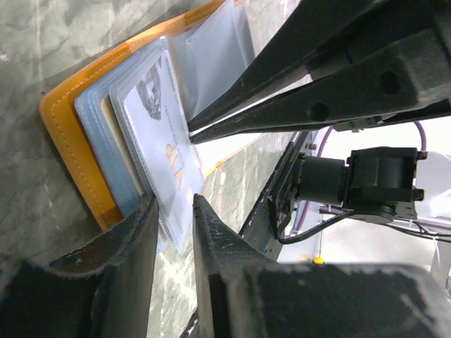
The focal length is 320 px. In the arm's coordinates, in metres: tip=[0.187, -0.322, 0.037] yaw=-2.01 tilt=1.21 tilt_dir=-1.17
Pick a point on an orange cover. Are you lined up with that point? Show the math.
Orange cover: pixel (59, 115)
Going straight down, the gripper lands at: (161, 197)
Gap right in the image ≈ -0.048 m
Gap up in the image ≈ 0.037 m
Image right, in the arm's axes = (cos(yaw), sin(yaw)) = (cos(-2.01), sin(-2.01)) = (-0.425, -0.905)
Image up, in the arm's axes = (-sin(yaw), cos(yaw)) = (0.905, -0.425)
Move = gap right × image right + gap up × image up = -0.048 × (-0.425, -0.905) + 0.037 × (0.905, -0.425) = (0.054, 0.028) m
Goal = tip + move = (0.187, -0.322) + (0.054, 0.028) = (0.241, -0.294) m
Length of the move = √(0.054² + 0.028²) = 0.061 m
Lined up (within 0.02 m)? 0.061 ≥ 0.02, so no
